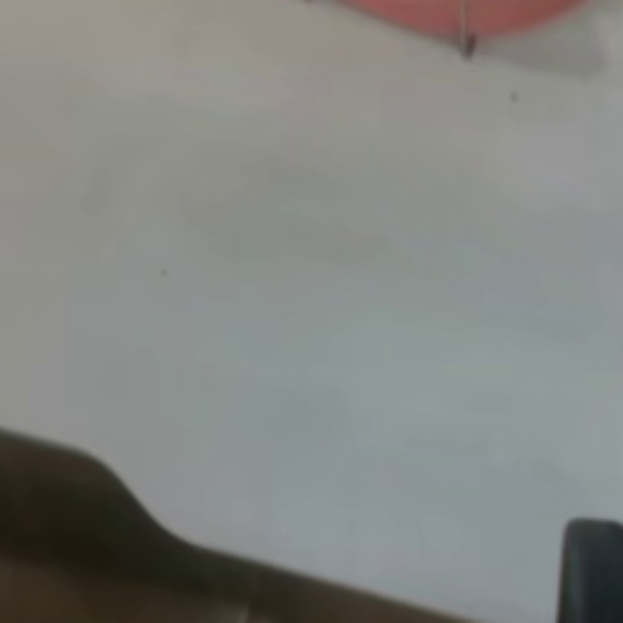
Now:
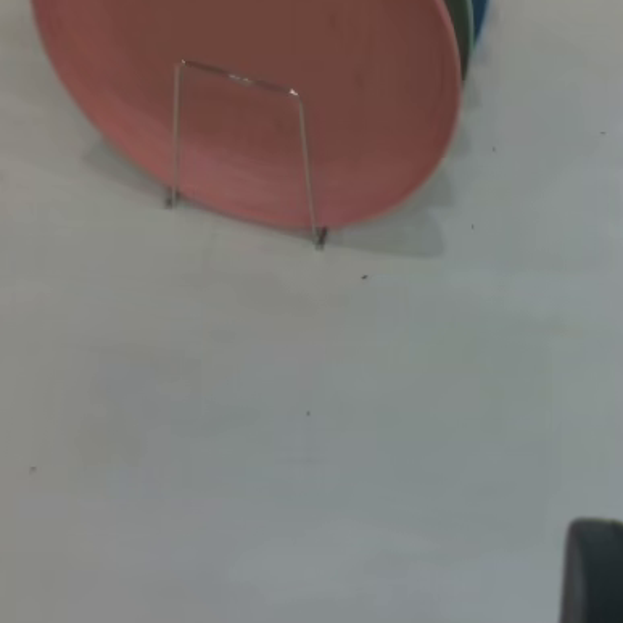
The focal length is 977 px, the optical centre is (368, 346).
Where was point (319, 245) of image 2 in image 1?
[466, 53]
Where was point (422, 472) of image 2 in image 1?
[553, 313]
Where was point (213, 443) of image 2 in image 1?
[341, 264]
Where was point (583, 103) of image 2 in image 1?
out of view
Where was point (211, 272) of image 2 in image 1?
[349, 79]
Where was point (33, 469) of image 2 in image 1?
[163, 274]
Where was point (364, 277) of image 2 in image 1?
[512, 95]
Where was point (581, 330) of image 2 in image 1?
out of view
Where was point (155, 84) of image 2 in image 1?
out of view
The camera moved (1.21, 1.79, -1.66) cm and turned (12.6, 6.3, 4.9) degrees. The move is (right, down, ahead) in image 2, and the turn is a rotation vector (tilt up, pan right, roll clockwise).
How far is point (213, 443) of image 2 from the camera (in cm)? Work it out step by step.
Match in image 1: (341, 264)
Lens distortion: small
Corrected for the turn = (341, 264) rotated by (-12.6, -6.3, -4.9) degrees = (234, 487)
Parallax in y = 487 − 443 = 44 px
Pixels from centre = 487 − 346 = 141 px
Depth = (focal length × move down − pixels from centre × move ahead) / parallax = (977 × 1.79 − 141 × (-1.66)) / 44 = (1748.83 − (-234.06)) / 44 = 1982.89 / 44 = 45.1 cm
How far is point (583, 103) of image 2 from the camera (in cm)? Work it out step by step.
Match in image 1: out of view, so can't triangulate
Depth ≈ 59.5 cm
